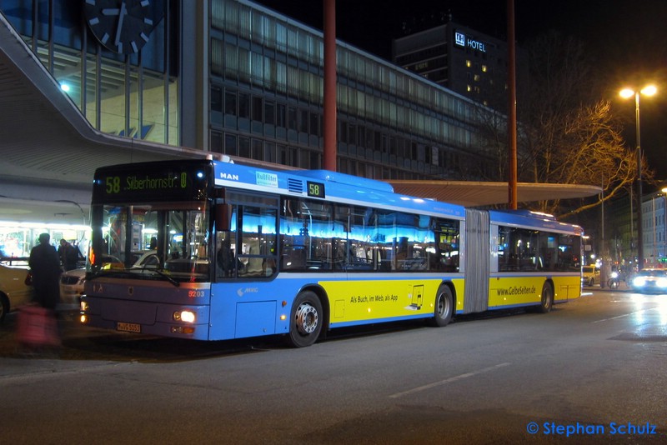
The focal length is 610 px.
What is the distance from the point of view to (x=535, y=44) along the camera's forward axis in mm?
34500

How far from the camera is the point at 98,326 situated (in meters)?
9.87

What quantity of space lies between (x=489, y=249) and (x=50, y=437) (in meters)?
13.9

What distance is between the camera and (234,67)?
4053 centimetres

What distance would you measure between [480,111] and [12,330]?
2990cm

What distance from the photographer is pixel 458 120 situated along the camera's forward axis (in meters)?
67.4

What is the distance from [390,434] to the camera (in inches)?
226

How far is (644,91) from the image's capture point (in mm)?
31562

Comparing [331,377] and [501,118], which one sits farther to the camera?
[501,118]

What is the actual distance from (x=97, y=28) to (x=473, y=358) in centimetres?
2723

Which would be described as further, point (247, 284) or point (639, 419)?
point (247, 284)

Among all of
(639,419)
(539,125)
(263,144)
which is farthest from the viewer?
(263,144)

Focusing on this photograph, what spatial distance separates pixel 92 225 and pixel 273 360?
12.3ft

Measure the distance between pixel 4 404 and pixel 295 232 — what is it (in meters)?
5.47

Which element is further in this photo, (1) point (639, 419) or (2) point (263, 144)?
(2) point (263, 144)

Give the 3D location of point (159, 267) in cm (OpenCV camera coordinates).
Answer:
(-269, 70, 940)

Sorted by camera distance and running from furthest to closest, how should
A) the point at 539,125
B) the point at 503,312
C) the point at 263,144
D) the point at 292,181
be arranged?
the point at 263,144 → the point at 539,125 → the point at 503,312 → the point at 292,181

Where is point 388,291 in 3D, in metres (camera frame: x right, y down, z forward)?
(1.21, 1.50, 13.25)

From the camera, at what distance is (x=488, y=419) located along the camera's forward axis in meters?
6.32

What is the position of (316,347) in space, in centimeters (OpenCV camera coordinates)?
(-32, 235, 1136)

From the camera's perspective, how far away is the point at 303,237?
36.6ft

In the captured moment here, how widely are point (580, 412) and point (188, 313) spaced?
5501 millimetres

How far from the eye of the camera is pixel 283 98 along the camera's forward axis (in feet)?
148
